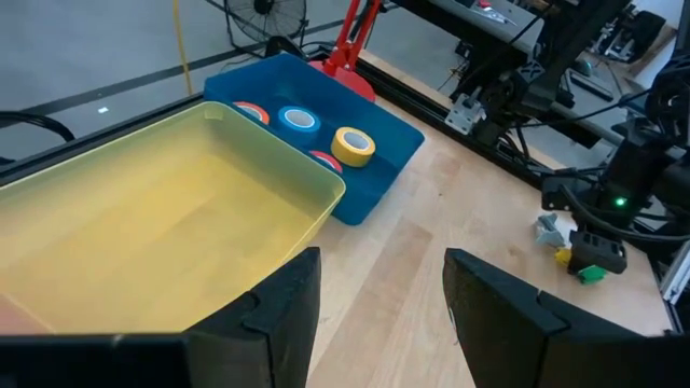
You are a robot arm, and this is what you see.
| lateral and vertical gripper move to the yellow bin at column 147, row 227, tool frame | Left 200 mm and down 84 mm. |
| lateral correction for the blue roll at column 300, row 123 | Left 78 mm. |
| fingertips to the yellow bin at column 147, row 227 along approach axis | 201 mm. |
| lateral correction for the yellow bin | Left. |
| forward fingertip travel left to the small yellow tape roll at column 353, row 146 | 393 mm. |
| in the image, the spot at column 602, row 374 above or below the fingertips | Below. |
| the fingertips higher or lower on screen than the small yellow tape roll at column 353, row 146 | Lower. |
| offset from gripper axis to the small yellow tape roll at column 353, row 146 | Left 4 mm and down 45 mm. |
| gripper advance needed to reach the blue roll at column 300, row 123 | 400 mm. |
